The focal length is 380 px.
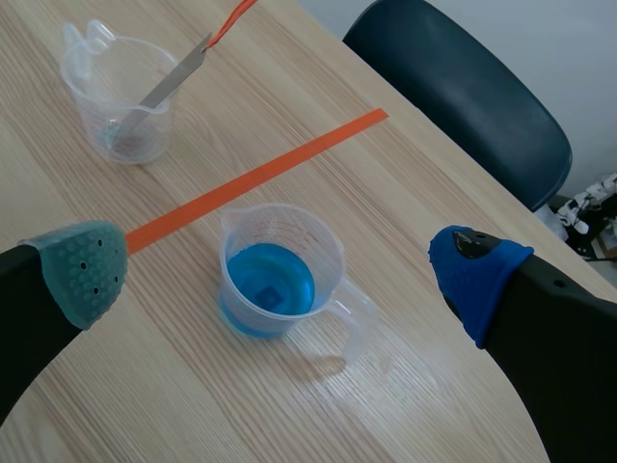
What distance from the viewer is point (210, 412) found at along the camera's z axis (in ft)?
0.94

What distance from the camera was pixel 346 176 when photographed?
460mm

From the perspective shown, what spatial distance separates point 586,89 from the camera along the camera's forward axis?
127.3 cm

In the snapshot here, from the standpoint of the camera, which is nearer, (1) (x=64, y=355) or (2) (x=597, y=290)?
(1) (x=64, y=355)

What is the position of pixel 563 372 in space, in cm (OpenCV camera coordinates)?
(4.9, 2.8, 7.3)

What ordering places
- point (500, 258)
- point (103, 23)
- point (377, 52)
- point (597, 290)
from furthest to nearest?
point (377, 52) > point (597, 290) > point (103, 23) > point (500, 258)

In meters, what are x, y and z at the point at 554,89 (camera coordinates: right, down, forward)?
(0.835, -0.488, 1.295)

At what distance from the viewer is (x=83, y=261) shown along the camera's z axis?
9.2 cm

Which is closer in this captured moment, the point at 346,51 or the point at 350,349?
the point at 350,349

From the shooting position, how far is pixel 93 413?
10.33 inches

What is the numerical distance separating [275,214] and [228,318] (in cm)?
10.2

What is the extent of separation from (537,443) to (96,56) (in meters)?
0.55

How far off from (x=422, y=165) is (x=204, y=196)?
297 millimetres

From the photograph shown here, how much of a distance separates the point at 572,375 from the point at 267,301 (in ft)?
0.93

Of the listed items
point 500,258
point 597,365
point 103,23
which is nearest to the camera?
point 597,365

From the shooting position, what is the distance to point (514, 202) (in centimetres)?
54.3

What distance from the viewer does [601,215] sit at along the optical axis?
1.66 meters

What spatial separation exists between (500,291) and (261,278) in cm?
26.9

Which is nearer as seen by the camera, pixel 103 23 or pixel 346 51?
pixel 103 23

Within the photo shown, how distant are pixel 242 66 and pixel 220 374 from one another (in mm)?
392

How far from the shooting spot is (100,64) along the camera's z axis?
0.34 meters

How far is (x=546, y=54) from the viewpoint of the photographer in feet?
3.96

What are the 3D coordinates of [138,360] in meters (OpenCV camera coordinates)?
(-0.136, 0.101, 0.288)
